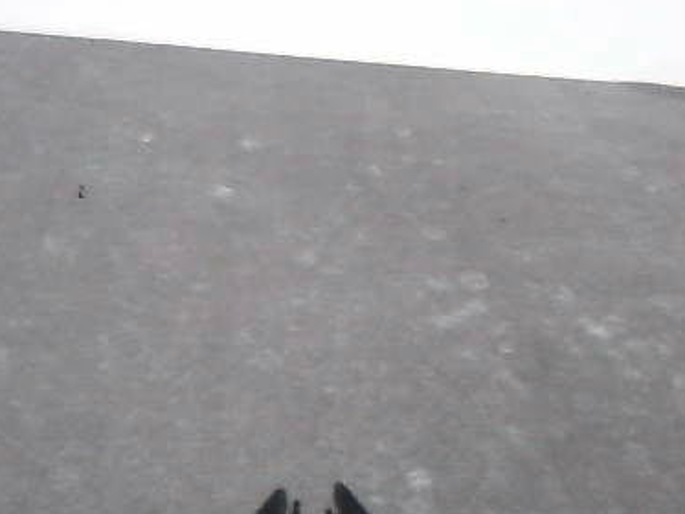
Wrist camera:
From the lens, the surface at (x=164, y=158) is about 50.3 cm away.
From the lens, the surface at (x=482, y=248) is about 45.9 cm away.
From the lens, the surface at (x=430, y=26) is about 70.8 cm away.
